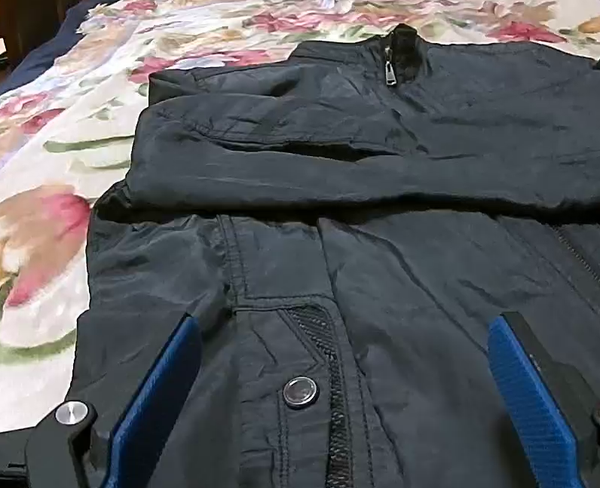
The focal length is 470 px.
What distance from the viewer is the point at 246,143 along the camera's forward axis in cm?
35.7

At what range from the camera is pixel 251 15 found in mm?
984

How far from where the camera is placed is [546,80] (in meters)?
0.430

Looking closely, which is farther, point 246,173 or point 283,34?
point 283,34

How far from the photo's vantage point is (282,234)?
0.255 metres

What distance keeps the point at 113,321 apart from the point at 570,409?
19.1 cm

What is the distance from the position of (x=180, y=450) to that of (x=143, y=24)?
1.232m

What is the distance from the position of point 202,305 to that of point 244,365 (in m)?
0.040

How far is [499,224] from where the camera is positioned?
23.7 centimetres

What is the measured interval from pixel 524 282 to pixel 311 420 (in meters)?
0.116

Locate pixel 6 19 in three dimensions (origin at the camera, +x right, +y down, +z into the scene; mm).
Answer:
(-798, -564, 963)

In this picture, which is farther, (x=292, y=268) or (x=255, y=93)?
(x=255, y=93)

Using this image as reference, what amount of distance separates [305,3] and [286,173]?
916 mm

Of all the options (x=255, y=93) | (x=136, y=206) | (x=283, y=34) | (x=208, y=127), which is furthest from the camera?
(x=283, y=34)

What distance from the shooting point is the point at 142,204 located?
0.966 feet

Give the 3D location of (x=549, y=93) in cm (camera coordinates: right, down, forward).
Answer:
(23.4, -14.0, 38.3)

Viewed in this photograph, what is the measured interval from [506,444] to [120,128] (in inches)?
18.13

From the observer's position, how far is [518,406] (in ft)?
0.281

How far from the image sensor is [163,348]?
9.5 centimetres

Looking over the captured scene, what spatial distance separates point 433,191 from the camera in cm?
25.5

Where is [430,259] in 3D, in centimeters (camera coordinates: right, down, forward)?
(6.2, 0.8, 22.1)

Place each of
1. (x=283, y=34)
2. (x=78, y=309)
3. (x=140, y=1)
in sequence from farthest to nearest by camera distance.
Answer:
(x=140, y=1), (x=283, y=34), (x=78, y=309)

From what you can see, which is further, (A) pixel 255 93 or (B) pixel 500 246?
(A) pixel 255 93
